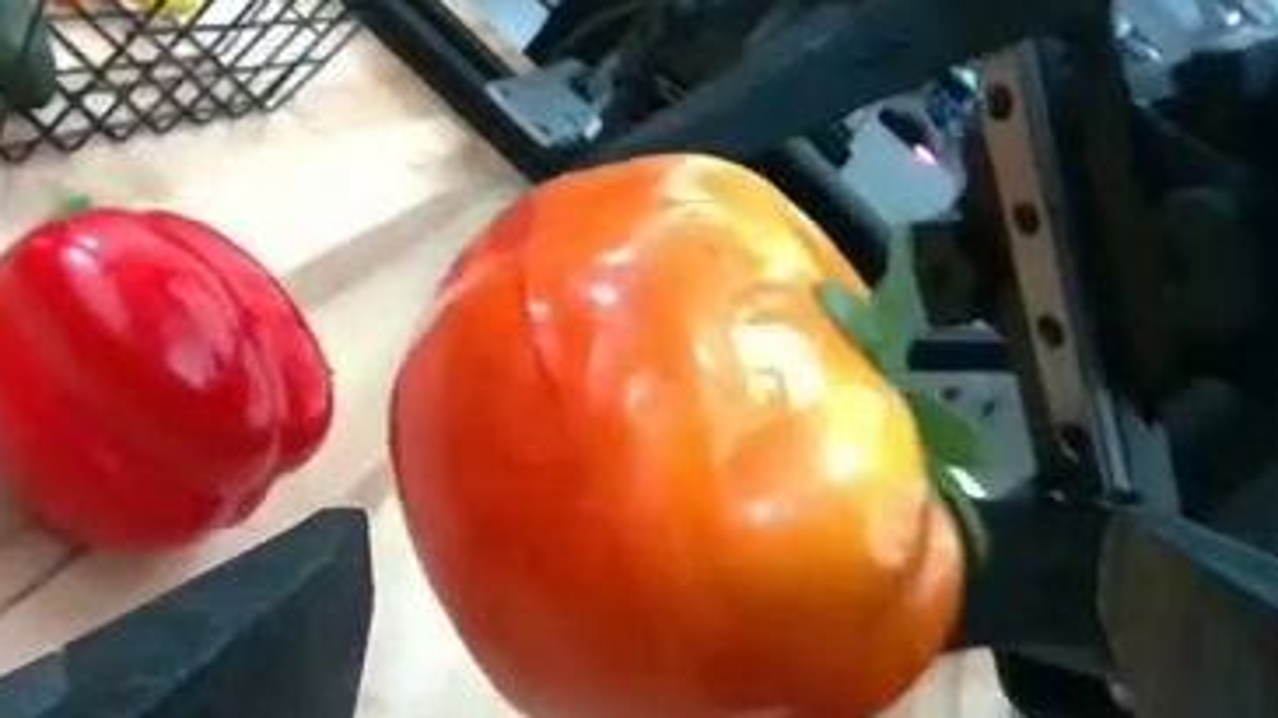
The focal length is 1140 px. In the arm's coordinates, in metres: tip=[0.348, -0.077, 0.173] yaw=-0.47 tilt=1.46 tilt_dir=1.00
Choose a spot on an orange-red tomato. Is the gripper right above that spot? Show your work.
Orange-red tomato: pixel (681, 527)
Where the gripper would land: (710, 583)
Offset right in the image ≈ -0.006 m
Offset up in the image ≈ 0.003 m
Image right, in the arm's axes = (cos(yaw), sin(yaw)) = (cos(-0.47), sin(-0.47)) = (0.892, -0.453)
Image up, in the arm's axes = (-sin(yaw), cos(yaw)) = (0.453, 0.892)
Move = offset right × image right + offset up × image up = -0.006 × (0.892, -0.453) + 0.003 × (0.453, 0.892) = (-0.004, 0.005) m
Goal = tip + move = (0.348, -0.077) + (-0.004, 0.005) = (0.344, -0.072) m
Length of the move = √((-0.004)² + 0.005²) = 0.006 m
Lined up (within 0.02 m)? 0.006 < 0.02, so yes
